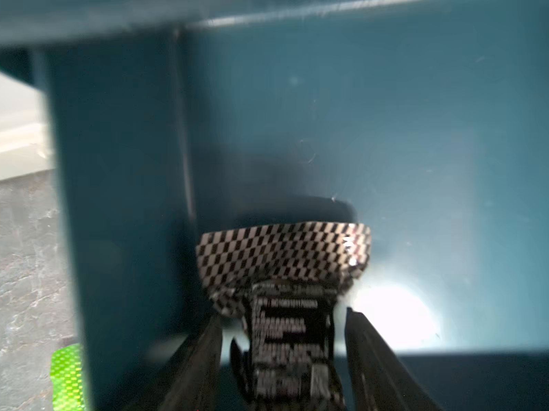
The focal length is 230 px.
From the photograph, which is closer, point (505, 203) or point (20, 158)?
point (505, 203)

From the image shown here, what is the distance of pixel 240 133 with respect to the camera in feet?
0.34

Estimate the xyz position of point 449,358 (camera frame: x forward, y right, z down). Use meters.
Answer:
(0.106, 0.081, 0.066)

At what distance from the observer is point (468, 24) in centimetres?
8.7

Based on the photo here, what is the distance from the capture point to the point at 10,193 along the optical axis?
0.21m

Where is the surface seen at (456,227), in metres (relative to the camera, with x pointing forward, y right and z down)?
(0.100, 0.081, 0.009)

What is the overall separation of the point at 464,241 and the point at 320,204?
6.5 cm

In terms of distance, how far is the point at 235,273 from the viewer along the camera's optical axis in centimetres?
9.6

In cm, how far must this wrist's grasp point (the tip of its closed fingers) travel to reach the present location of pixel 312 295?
2.1

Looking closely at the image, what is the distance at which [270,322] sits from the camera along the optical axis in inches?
3.55

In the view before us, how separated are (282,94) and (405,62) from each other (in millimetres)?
51

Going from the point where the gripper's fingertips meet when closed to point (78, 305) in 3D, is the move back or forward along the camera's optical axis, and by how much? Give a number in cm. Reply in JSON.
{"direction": "back", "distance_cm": 3.6}

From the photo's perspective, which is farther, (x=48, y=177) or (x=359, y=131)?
(x=48, y=177)

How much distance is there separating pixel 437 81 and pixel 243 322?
12.2 centimetres

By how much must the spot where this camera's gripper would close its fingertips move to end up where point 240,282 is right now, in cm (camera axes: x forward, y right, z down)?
(0.0, -1.6, -1.8)

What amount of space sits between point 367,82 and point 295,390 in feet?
0.39

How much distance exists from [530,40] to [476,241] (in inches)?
3.02

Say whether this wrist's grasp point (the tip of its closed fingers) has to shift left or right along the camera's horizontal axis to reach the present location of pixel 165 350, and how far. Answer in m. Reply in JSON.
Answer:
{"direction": "left", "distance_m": 0.043}

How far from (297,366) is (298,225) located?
5.1cm

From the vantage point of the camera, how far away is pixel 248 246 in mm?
95

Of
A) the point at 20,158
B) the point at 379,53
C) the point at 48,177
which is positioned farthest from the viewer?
the point at 48,177

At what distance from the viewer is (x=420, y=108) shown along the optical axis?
94mm

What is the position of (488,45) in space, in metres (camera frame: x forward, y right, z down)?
(0.088, 0.085, -0.059)

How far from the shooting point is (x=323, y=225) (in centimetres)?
9.5

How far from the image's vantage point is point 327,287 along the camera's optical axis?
0.09 m

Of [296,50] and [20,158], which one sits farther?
[20,158]

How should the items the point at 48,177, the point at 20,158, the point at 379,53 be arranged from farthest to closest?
the point at 48,177 → the point at 20,158 → the point at 379,53
